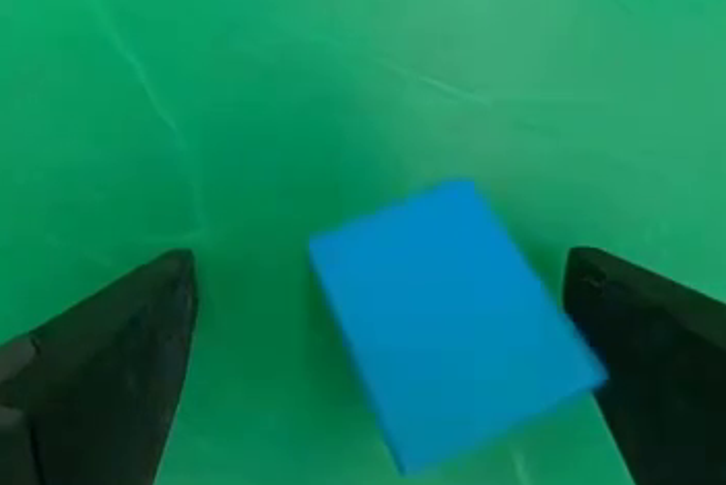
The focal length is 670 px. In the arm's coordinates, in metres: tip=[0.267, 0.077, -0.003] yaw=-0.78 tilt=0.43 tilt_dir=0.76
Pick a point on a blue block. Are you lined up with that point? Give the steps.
Blue block: at (454, 322)
Where the gripper would land: (377, 270)
Error right in the picture ≈ 0.009 m
Error up in the picture ≈ -0.006 m
Picture right, in the arm's axes = (cos(yaw), sin(yaw)) = (cos(-0.78), sin(-0.78)) = (0.711, -0.703)
Picture up, in the arm's axes = (-sin(yaw), cos(yaw)) = (0.703, 0.711)
Move = error right × picture right + error up × picture up = 0.009 × (0.711, -0.703) + (-0.006) × (0.703, 0.711) = (0.002, -0.011) m
New position = tip + move = (0.267, 0.077) + (0.002, -0.011) = (0.269, 0.066) m
Length of the move = √(0.002² + (-0.011)²) = 0.011 m
Lined up (within 0.02 m)? 0.011 < 0.02, so yes
